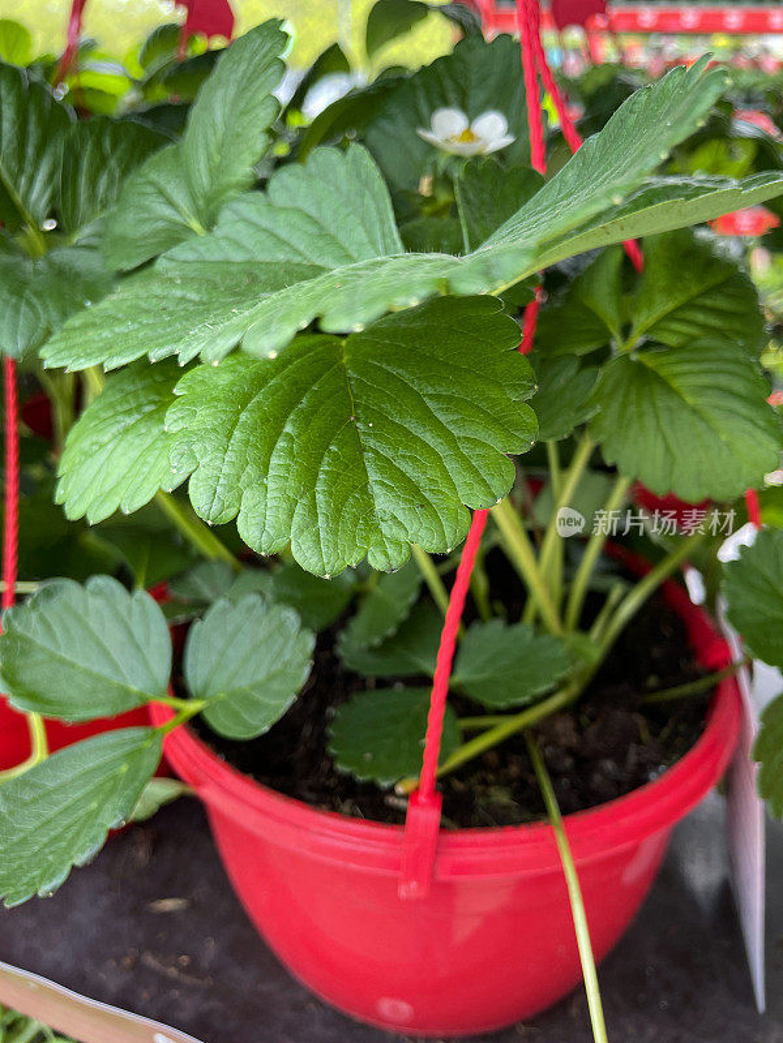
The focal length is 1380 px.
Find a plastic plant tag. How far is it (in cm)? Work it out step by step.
Position in the image: (745, 799)
Endpoints: (737, 533), (761, 1011)
Apparent span = √((761 − 737)² + (1011 − 533)²) = 479 px
True span ≈ 20.8 cm
Distance = focal length × true span ÷ apparent span = 1380 × 20.8 ÷ 479 = 59.9 cm
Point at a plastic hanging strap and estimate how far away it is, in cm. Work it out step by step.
Position in the image: (428, 777)
Endpoints: (410, 897), (475, 511)
Apparent span = √((475 − 410)² + (897 − 511)²) = 391 px
True span ≈ 14.0 cm
Distance = focal length × true span ÷ apparent span = 1380 × 14.0 ÷ 391 = 49.4 cm
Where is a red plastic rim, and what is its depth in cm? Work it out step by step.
Position in the image: (480, 844)
Endpoints: (219, 812), (726, 765)
Apparent span = √((726 − 219)² + (812 − 765)²) = 509 px
True span ≈ 19.3 cm
Distance = focal length × true span ÷ apparent span = 1380 × 19.3 ÷ 509 = 52.3 cm
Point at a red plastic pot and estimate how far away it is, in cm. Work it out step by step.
Position in the image: (471, 893)
Endpoints: (252, 917), (714, 784)
Apparent span = √((714 − 252)² + (917 − 784)²) = 481 px
True span ≈ 19.1 cm
Distance = focal length × true span ÷ apparent span = 1380 × 19.1 ÷ 481 = 54.8 cm
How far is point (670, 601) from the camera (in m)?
0.67
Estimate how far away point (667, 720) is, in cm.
61.2
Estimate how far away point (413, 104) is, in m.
0.58
